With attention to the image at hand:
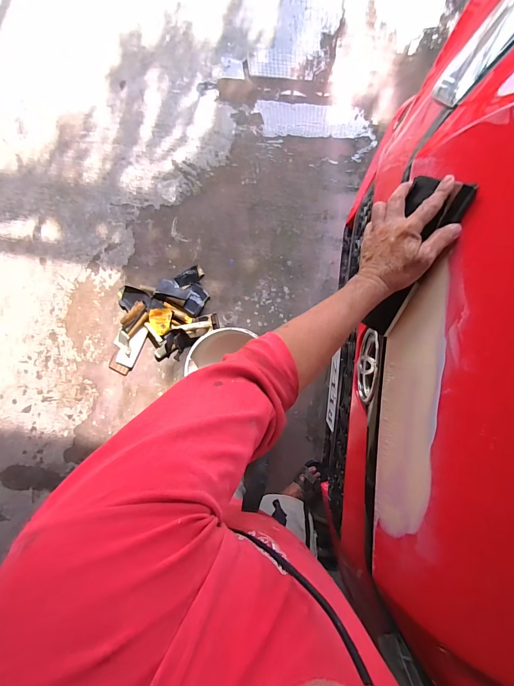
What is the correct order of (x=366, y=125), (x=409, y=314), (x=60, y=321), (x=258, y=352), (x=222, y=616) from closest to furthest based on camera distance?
(x=222, y=616) → (x=258, y=352) → (x=409, y=314) → (x=366, y=125) → (x=60, y=321)

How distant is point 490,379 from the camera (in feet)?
1.42

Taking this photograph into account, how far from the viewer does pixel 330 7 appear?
4.574 ft

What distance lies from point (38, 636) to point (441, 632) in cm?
56.1

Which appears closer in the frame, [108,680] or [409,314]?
[108,680]

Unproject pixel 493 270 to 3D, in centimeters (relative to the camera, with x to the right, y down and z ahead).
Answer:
(31.0, -9.5, 44.3)

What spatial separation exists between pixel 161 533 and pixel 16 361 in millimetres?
1669

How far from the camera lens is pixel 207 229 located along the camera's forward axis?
1.45 metres

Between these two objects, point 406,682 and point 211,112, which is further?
point 211,112

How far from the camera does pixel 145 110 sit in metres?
1.45

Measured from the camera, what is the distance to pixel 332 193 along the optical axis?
1381 mm

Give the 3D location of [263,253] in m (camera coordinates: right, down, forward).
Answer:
(0.027, -0.372, 1.400)

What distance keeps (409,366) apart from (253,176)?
1.19 m

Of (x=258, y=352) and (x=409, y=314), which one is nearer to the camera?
(x=258, y=352)

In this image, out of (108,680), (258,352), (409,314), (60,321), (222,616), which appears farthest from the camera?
(60,321)

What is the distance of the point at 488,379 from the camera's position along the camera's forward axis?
0.43 metres

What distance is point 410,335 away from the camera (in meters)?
0.50

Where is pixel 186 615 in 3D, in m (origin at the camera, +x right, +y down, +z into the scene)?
(-0.038, 0.146, 0.181)

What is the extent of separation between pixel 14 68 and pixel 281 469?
2078 mm

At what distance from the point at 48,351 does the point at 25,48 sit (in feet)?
4.36

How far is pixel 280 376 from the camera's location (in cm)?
40.7

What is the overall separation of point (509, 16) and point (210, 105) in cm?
120.6

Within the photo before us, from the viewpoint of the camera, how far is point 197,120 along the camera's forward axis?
144.2 cm
